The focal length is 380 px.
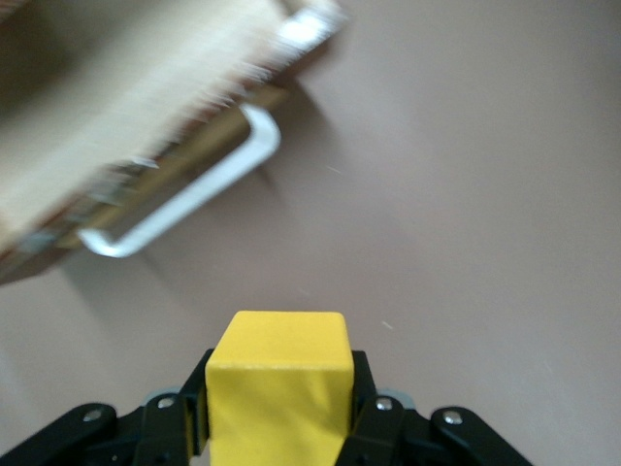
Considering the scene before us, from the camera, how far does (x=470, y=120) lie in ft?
1.36

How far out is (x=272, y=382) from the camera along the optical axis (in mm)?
126

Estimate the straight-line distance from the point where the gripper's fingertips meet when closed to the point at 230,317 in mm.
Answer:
293

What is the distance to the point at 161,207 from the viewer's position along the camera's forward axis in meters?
0.41

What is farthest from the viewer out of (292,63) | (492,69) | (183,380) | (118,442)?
(183,380)

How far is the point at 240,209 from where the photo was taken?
0.43 meters

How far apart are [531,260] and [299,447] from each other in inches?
15.29

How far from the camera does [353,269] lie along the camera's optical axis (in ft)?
1.42

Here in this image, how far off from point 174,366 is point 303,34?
38.6 cm

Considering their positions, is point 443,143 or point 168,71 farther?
point 443,143

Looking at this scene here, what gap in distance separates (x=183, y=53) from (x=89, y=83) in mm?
89

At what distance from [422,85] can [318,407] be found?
0.38m

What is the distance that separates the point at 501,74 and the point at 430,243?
0.660 feet

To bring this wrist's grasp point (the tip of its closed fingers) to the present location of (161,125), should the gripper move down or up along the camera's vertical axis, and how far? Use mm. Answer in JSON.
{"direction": "up", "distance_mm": 152}

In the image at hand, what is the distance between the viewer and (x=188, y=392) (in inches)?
4.82

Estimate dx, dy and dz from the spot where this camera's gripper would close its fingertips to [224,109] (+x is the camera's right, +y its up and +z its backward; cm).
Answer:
(-5.6, 15.5, -12.1)

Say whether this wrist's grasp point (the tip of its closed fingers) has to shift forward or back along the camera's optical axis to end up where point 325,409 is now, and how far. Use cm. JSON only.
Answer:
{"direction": "back", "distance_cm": 3.6}

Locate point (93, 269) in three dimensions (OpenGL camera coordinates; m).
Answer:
(-0.261, -0.042, -0.444)

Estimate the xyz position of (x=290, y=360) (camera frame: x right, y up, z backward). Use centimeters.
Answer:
(-0.8, -4.3, -12.8)

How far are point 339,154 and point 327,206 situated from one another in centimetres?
5.9

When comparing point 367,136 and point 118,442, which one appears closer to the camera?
point 118,442

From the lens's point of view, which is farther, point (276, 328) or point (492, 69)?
point (492, 69)

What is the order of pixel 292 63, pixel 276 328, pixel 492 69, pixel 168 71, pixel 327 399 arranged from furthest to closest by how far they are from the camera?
pixel 492 69
pixel 168 71
pixel 292 63
pixel 276 328
pixel 327 399

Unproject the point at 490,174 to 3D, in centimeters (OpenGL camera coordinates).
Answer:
(19.8, 6.7, -41.8)

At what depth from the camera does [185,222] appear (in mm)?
436

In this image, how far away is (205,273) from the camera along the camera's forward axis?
0.44 meters

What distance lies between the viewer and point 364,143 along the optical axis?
16.60 inches
